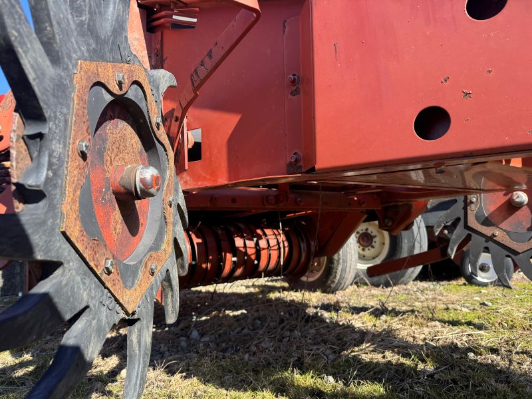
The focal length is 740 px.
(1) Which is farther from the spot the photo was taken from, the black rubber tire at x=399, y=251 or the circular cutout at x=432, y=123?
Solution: black rubber tire
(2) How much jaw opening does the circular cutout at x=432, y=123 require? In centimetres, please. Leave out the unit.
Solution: 9.3
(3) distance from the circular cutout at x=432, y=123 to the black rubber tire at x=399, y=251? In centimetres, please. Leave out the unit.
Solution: 317.2
